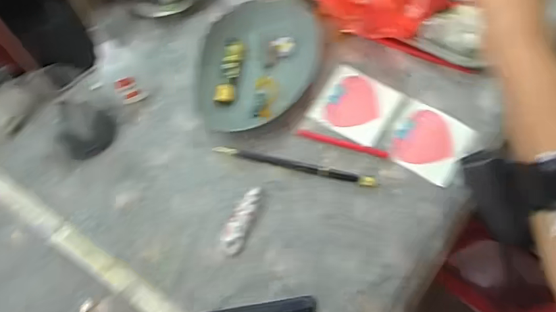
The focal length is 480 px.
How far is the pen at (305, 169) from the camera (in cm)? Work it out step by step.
Edges: (214, 148), (377, 183)
True size across the view ≈ 16.6 cm
Size in pixels = √((377 - 214)² + (183 - 148)²) = 167 px
Distance = focal length × true size / size in pixels = 480 × 16.6 / 167 = 47.7 cm
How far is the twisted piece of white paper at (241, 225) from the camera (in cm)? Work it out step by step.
Edges: (256, 187), (226, 255)
True size across the view ≈ 7.1 cm
Size in pixels = √((256 - 226)² + (255 - 187)²) = 74 px
Distance = focal length × true size / size in pixels = 480 × 7.1 / 74 = 46.1 cm
